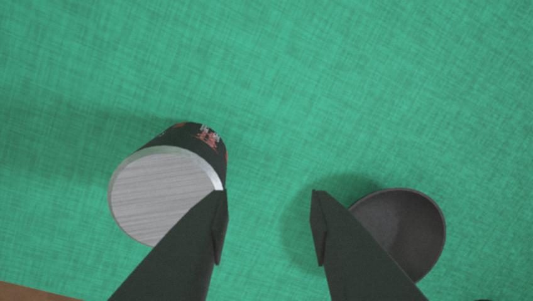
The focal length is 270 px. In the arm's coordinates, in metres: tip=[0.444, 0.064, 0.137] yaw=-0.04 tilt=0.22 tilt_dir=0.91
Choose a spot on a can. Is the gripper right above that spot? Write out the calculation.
Can: pixel (166, 180)
Going straight down, the gripper lands at: (248, 130)
Error right in the image: about -0.057 m
Error up in the image: about -0.011 m
Image right, in the arm's axes = (cos(yaw), sin(yaw)) = (cos(-0.04), sin(-0.04)) = (0.999, -0.040)
Image up, in the arm's axes = (-sin(yaw), cos(yaw)) = (0.040, 0.999)
Move = error right * image right + error up * image up = -0.057 * (0.999, -0.040) + (-0.011) * (0.040, 0.999) = (-0.057, -0.009) m
Target = tip + move = (0.444, 0.064) + (-0.057, -0.009) = (0.387, 0.055) m
Distance to move = sqrt((-0.057)^2 + (-0.009)^2) = 0.058 m
Lined up (within 0.02 m)? 0.058 >= 0.02, so no
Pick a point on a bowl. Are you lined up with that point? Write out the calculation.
Bowl: pixel (405, 227)
Going straight down, the gripper lands at: (248, 130)
Error right in the image: about 0.190 m
Error up in the image: about -0.122 m
Image right, in the arm's axes = (cos(yaw), sin(yaw)) = (cos(-0.04), sin(-0.04)) = (0.999, -0.040)
Image up, in the arm's axes = (-sin(yaw), cos(yaw)) = (0.040, 0.999)
Move = error right * image right + error up * image up = 0.190 * (0.999, -0.040) + (-0.122) * (0.040, 0.999) = (0.185, -0.129) m
Target = tip + move = (0.444, 0.064) + (0.185, -0.129) = (0.629, -0.065) m
Distance to move = sqrt(0.185^2 + (-0.129)^2) = 0.226 m
Lined up (within 0.02 m)? 0.226 >= 0.02, so no
